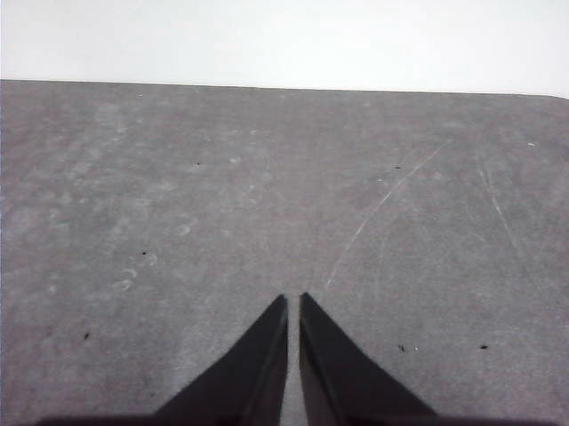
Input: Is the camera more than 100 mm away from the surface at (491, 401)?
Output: yep
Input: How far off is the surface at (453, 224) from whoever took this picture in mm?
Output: 373 mm
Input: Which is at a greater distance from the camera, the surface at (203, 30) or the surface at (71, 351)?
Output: the surface at (203, 30)
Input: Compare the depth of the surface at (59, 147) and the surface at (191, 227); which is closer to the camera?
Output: the surface at (191, 227)
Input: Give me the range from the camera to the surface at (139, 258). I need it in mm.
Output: 313 mm
